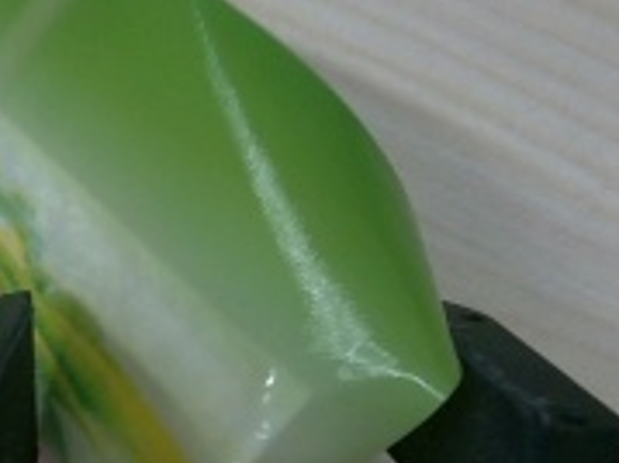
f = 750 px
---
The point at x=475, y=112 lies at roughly 0.169 metres from the camera.
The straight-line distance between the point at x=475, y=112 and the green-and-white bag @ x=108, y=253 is 0.101 metres.
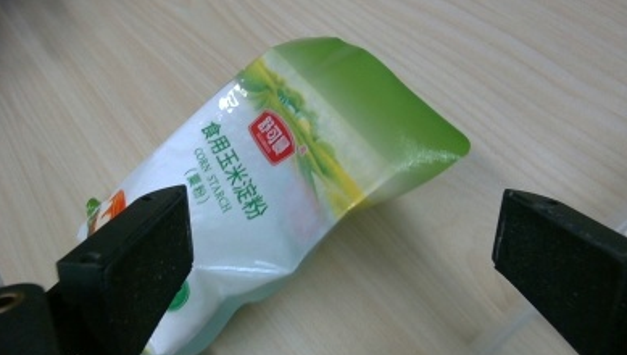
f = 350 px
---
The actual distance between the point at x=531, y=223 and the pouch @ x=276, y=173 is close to 0.117 metres.
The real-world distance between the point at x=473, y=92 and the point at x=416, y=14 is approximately 0.071 metres.
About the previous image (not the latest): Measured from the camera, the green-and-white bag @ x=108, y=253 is 0.090 metres away.
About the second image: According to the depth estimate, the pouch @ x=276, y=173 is 0.176 metres from the camera.
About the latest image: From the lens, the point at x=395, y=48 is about 0.238 metres away.
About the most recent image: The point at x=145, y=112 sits 0.266 metres from the camera.
